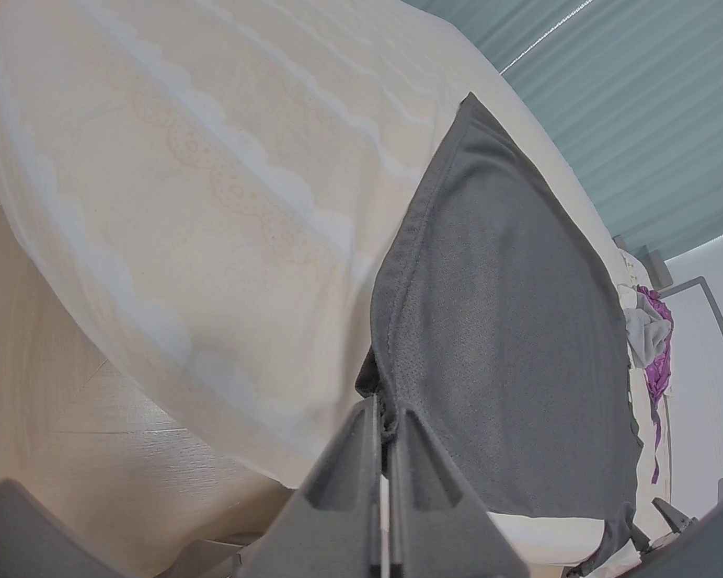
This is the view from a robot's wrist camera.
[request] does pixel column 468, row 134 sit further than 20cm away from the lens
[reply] yes
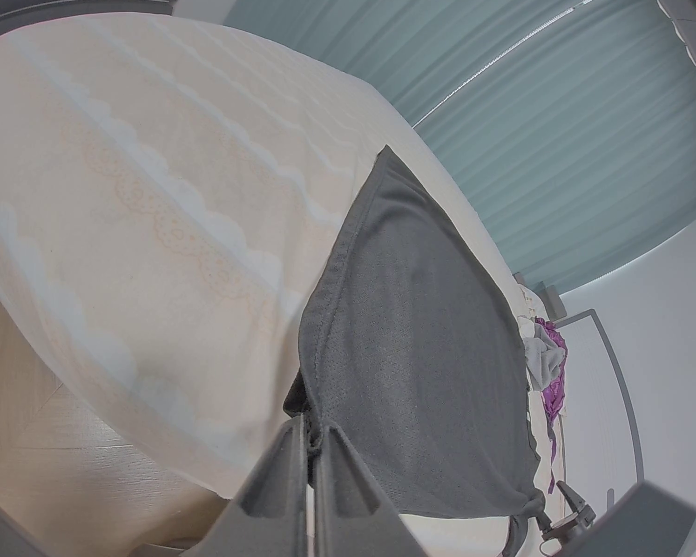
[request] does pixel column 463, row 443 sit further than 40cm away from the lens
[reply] no
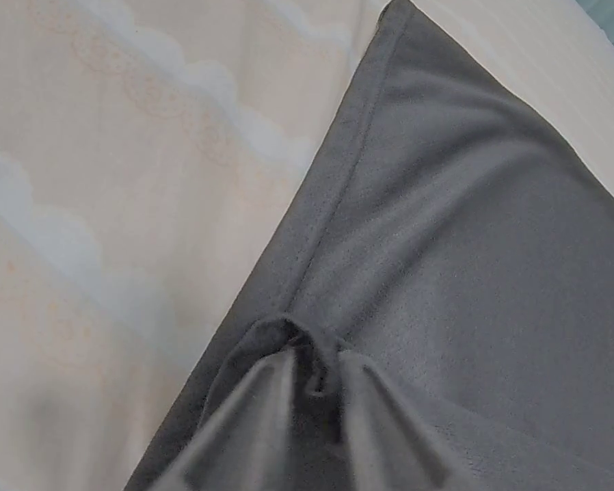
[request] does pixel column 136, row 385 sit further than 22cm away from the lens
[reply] no
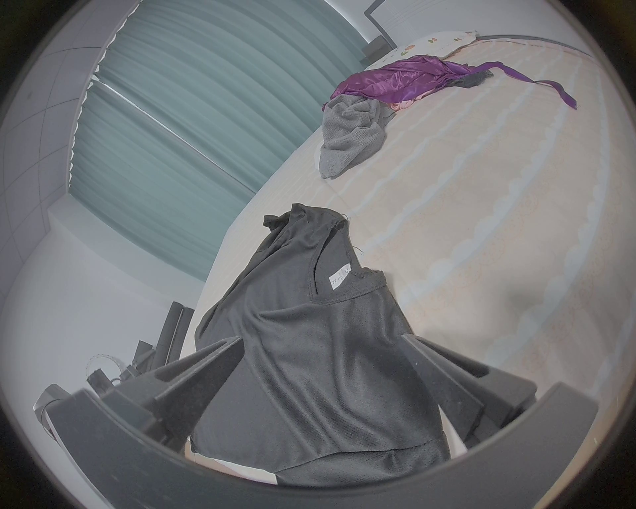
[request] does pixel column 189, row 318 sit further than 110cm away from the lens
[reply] yes
